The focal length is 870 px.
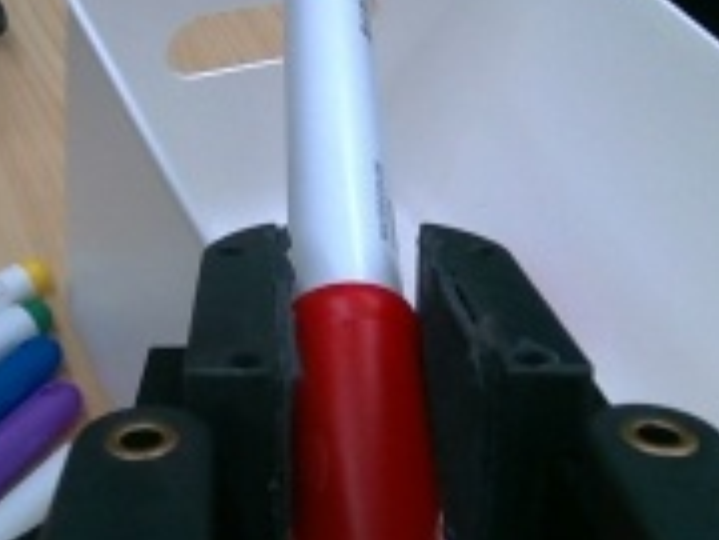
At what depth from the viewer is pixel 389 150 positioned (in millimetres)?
364

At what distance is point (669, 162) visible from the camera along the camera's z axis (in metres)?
0.289

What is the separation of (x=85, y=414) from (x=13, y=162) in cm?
12.6

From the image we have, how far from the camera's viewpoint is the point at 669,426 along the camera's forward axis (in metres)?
0.072

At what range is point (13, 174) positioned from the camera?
351mm

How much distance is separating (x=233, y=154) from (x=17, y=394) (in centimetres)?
11.7

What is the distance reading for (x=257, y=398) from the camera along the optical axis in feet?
0.242

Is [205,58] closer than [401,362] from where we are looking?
No

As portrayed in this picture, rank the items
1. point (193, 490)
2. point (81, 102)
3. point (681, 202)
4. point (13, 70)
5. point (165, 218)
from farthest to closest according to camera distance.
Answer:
point (13, 70) → point (681, 202) → point (81, 102) → point (165, 218) → point (193, 490)

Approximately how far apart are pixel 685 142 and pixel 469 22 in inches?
3.52

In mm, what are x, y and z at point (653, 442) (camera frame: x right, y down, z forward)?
(23, 14, 72)

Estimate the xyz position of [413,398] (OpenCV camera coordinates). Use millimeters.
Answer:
(6, 14, 94)

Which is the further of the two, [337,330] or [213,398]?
[337,330]

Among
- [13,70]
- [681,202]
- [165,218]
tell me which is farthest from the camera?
[13,70]

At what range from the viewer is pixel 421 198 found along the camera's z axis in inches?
14.86

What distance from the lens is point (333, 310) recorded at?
3.93 inches

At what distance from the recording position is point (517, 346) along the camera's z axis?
7.9cm

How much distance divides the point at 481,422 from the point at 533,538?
0.038ft

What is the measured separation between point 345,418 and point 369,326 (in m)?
0.012

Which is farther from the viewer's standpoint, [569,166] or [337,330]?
[569,166]

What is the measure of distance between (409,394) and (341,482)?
0.50 inches

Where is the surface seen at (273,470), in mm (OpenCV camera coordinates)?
(-8, 17, 75)

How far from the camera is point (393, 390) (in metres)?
0.094
